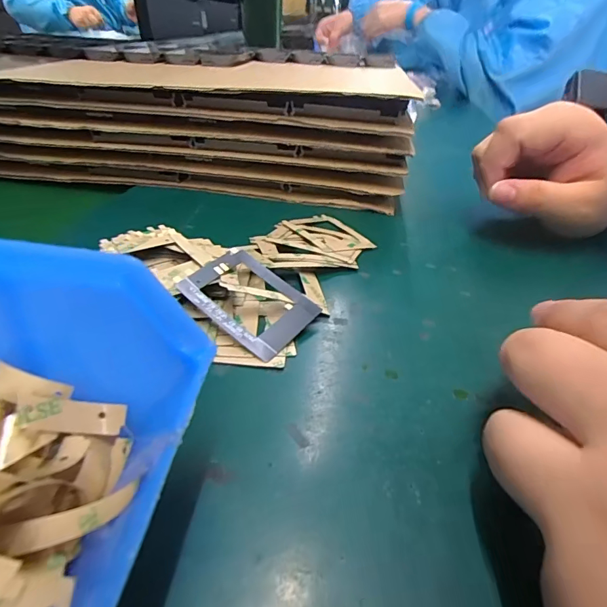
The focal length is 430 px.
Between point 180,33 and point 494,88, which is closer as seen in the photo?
point 494,88

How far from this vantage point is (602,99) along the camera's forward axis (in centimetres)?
28.9

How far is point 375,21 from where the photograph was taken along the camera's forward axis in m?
0.815

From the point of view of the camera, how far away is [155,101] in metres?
0.301

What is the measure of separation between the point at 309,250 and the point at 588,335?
15.2cm

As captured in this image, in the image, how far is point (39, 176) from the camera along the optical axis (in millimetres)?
332

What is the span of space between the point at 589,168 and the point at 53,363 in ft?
0.965

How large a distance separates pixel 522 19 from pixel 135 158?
72.7 cm

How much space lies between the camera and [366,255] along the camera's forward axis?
253 millimetres

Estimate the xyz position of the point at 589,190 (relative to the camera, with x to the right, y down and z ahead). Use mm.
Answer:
(173, -68, 259)

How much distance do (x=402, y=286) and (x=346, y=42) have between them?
35.69 inches

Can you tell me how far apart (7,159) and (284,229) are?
230 millimetres

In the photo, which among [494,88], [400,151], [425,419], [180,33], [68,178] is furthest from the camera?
[180,33]

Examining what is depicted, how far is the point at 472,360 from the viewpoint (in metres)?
0.181

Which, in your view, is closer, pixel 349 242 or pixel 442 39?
pixel 349 242

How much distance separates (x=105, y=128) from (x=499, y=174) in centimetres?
26.7

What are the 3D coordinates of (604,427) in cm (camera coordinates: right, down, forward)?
(6.4, 2.6, 9.1)

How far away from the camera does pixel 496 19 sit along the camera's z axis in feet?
2.659

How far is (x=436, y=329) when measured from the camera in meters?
0.197

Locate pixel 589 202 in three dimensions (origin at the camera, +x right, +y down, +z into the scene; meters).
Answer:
(0.172, -0.061, 0.258)

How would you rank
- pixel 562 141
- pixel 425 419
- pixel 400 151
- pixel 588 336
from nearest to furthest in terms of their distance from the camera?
pixel 588 336
pixel 425 419
pixel 562 141
pixel 400 151

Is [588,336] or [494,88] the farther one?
[494,88]

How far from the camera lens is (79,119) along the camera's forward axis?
11.85 inches
